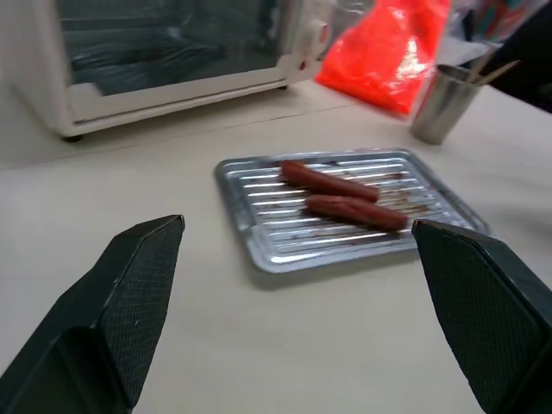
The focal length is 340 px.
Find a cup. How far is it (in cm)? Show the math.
Location: (449, 97)
Edge pixels: (430, 143), (463, 68)
Size in the image = √((463 − 430)² + (143 − 68)²) = 82 px
Real size ≈ 9.6 cm
Distance from the camera = focal length × real size ÷ size in the image = 340 × 9.6 ÷ 82 = 39.8 cm
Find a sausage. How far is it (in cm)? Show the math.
Location: (296, 172)
Edge pixels: (281, 168), (376, 199)
Size in the image = √((376 − 281)² + (199 − 168)²) = 100 px
Real size ≈ 8.8 cm
Distance from the camera = focal length × real size ÷ size in the image = 340 × 8.8 ÷ 100 = 29.9 cm
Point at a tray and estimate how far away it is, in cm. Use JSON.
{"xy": [286, 239], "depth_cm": 25.0}
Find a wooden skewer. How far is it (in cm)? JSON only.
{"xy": [484, 82], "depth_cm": 37.9}
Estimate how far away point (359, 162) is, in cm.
35.9
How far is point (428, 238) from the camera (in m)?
0.09
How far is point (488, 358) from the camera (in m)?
0.07
